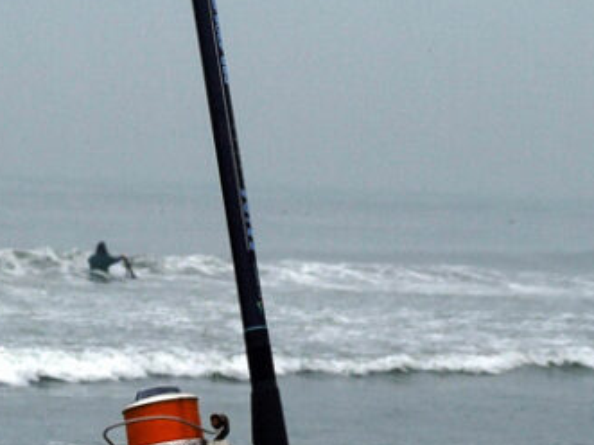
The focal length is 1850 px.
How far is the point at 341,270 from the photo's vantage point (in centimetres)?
4136

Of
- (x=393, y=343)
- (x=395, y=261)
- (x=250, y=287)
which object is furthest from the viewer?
(x=395, y=261)

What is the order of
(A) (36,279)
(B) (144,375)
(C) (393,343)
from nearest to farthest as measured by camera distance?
(B) (144,375), (C) (393,343), (A) (36,279)

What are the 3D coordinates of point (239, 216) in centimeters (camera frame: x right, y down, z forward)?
(-13, -1, 411)

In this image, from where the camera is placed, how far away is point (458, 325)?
28218 mm

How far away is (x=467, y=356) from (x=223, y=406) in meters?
6.17

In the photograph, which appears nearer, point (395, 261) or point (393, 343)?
point (393, 343)

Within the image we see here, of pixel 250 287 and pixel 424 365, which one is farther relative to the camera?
pixel 424 365

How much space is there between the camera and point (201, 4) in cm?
418

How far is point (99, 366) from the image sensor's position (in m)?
20.0

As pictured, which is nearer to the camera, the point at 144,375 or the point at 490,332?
the point at 144,375

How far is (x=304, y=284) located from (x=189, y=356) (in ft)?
50.6

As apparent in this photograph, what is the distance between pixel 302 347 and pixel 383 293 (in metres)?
11.9

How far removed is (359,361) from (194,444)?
58.4 feet

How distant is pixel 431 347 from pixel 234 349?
8.96ft

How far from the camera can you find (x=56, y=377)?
758 inches

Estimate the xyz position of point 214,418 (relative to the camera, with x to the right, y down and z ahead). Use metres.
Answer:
(-0.19, 0.46, 4.29)

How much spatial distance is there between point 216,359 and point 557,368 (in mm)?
4304

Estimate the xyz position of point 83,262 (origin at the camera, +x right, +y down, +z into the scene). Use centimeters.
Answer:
(-424, 80, 3654)

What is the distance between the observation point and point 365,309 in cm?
3069

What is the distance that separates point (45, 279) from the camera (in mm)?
33599

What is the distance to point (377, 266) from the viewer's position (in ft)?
142

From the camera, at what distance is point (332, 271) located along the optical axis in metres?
40.7
